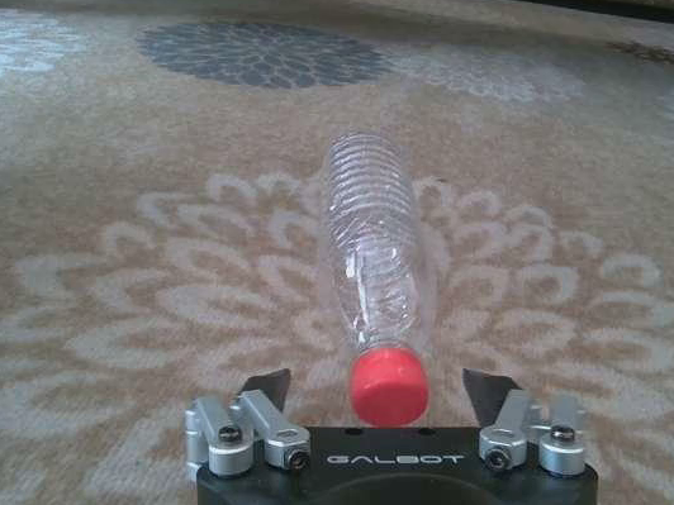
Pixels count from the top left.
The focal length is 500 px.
Query: The spot at 626,398 is how far from the camera?
Result: Approximately 251 millimeters
Query: For the log: distance between the spot at 94,9 and the spot at 247,56?
Result: Approximately 351 millimeters
Query: Of the two, the spot at 525,12 and the spot at 0,237, which is closest to the camera?
Result: The spot at 0,237
Query: From where this photo was taken, how far away is the spot at 247,56?
Result: Approximately 721 millimeters
Query: distance between the spot at 52,434 and the spot at 525,12?
Result: Approximately 1577 millimeters
